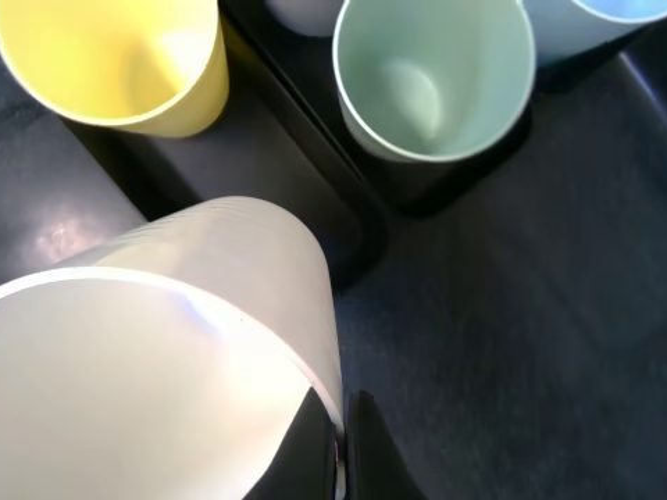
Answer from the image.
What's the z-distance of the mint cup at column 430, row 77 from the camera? 9.3 inches.
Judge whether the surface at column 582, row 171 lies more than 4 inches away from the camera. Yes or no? yes
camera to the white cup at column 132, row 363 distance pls 4.7 inches, roughly.
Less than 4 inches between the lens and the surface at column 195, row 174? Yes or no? no
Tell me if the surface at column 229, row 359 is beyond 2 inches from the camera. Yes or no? yes
